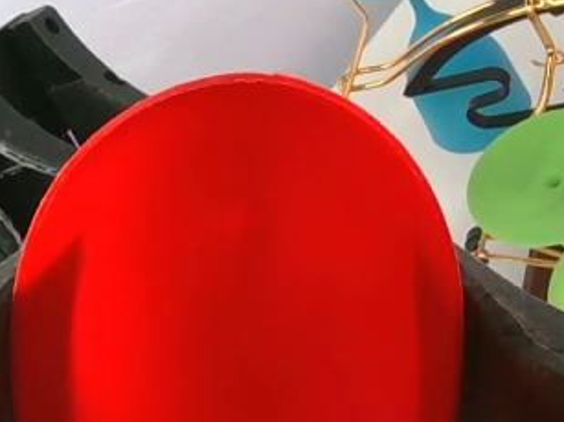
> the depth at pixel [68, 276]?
around 10.5 centimetres
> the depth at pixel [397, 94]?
around 86.5 centimetres
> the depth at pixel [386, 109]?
around 86.2 centimetres
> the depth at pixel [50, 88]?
around 28.0 centimetres
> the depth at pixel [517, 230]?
around 30.8 centimetres
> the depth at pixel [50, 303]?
around 10.5 centimetres
